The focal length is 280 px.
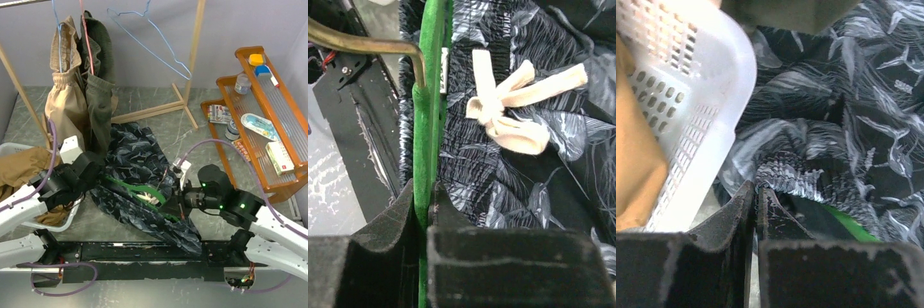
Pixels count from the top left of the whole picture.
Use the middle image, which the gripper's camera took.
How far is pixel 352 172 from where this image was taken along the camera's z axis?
37.0 cm

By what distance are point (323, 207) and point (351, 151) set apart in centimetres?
9.4

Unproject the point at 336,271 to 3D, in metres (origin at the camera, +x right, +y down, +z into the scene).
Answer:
(-0.014, 0.013, 0.030)

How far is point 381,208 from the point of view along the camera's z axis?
1.118ft

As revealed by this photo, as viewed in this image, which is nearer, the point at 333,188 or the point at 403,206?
the point at 403,206

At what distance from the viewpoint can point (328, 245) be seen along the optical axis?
0.03 meters

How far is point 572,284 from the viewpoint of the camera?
31 mm

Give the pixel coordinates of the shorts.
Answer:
[580,160]

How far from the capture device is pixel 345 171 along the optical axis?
37.6cm

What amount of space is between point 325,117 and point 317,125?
0.02 m

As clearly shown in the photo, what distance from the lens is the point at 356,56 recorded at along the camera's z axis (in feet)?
1.28

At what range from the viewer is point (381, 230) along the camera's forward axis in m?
0.08

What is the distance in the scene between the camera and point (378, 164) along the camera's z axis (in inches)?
13.89

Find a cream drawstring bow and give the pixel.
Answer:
(491, 110)

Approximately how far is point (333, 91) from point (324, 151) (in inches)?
3.65

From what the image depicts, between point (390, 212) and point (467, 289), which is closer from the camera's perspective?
point (467, 289)

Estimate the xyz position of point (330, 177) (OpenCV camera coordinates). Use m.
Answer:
(-0.191, 0.034, 0.388)

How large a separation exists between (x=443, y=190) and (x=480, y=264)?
9.1 cm
